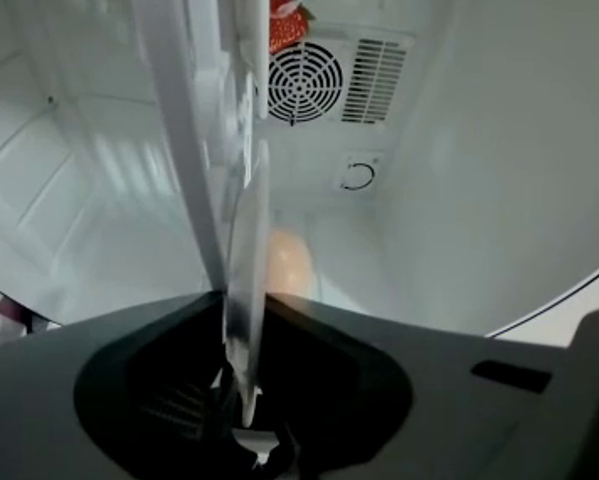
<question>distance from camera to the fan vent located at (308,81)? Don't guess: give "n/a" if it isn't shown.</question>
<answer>19.2 cm</answer>
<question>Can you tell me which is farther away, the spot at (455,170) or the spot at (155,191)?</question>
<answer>the spot at (155,191)</answer>
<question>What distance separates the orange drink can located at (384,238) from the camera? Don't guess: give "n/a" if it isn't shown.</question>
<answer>n/a</answer>
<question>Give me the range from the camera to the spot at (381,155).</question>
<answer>28.8 cm</answer>
